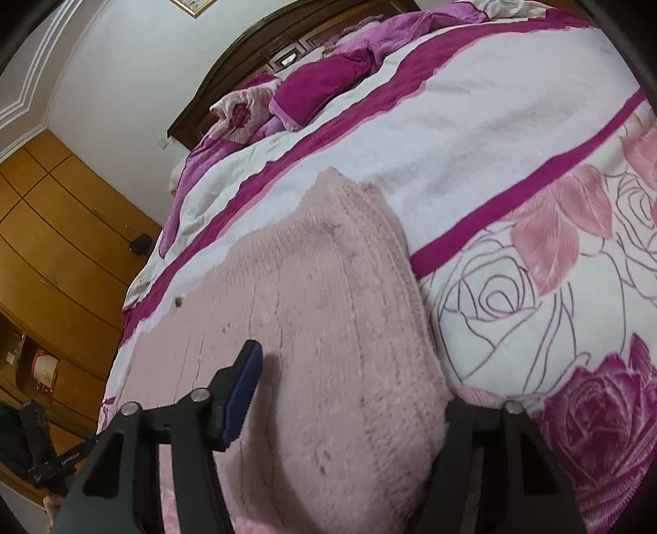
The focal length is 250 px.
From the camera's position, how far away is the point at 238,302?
0.175 m

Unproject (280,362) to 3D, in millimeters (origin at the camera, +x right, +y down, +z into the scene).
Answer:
(-22, 45, 113)

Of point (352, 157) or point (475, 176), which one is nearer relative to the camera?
point (475, 176)

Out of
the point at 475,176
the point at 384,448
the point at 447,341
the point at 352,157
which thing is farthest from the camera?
the point at 352,157

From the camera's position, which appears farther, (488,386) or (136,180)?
(136,180)

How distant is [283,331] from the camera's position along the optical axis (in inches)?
4.99

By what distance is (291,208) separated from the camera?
0.234 m

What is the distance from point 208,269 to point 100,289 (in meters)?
1.943

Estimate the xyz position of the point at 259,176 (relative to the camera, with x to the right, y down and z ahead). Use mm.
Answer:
(-120, -163, 418)

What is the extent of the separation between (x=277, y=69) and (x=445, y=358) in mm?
1840

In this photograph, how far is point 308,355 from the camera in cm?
10.6

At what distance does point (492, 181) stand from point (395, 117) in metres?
0.148

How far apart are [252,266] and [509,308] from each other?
170 mm

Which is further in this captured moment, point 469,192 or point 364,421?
point 469,192

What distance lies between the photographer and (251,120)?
0.588m

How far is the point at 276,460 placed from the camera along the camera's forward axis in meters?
0.078

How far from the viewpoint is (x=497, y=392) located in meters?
0.063

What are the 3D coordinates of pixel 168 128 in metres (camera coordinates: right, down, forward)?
(-1.270, -1.146, 1.510)

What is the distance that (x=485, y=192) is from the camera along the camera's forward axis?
0.107m

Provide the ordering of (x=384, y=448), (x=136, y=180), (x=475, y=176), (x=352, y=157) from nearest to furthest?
1. (x=384, y=448)
2. (x=475, y=176)
3. (x=352, y=157)
4. (x=136, y=180)

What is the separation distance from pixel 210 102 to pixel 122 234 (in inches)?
54.61

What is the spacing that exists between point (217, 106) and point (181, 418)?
693 millimetres

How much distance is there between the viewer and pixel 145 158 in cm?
164.4
